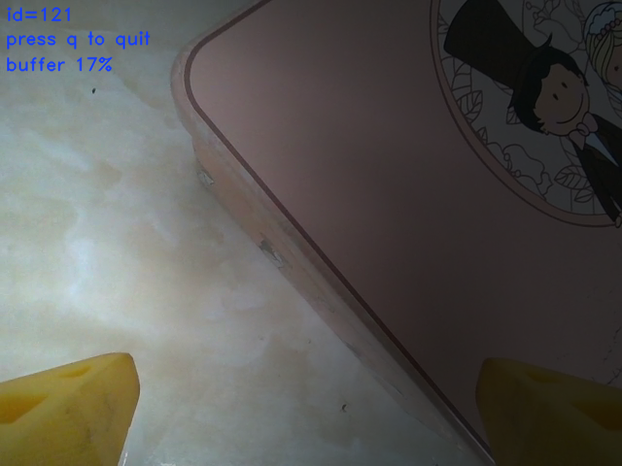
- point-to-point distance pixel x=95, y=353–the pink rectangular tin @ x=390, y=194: 14.2 cm
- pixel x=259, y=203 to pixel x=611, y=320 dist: 11.8 cm
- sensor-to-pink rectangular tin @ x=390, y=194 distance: 10.9 cm
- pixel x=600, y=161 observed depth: 12.7 cm
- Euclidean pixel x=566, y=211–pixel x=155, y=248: 16.1 cm
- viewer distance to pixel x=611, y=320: 12.2 cm
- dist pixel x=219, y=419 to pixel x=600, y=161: 18.1 cm
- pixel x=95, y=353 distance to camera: 16.4 cm
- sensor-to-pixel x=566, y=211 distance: 12.2 cm
